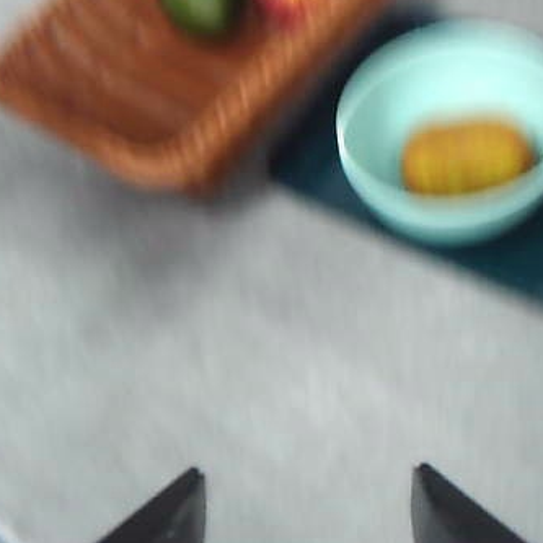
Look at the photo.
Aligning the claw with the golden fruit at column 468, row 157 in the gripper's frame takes 8 centimeters to the right and 1 centimeter up.
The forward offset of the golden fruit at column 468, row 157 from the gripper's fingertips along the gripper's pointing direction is 28 centimeters.
